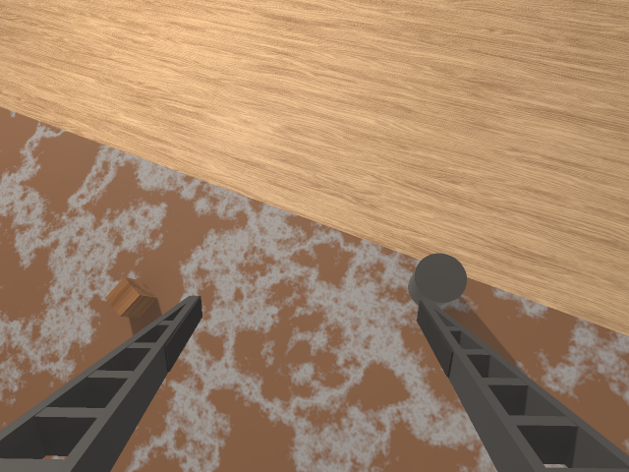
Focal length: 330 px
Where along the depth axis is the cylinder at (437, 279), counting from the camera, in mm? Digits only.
267
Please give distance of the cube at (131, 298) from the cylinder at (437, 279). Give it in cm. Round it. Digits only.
31
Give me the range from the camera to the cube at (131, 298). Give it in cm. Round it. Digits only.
36
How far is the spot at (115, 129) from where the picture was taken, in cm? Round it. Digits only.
155
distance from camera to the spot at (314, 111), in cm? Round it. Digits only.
137
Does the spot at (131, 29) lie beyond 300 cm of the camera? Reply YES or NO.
NO.
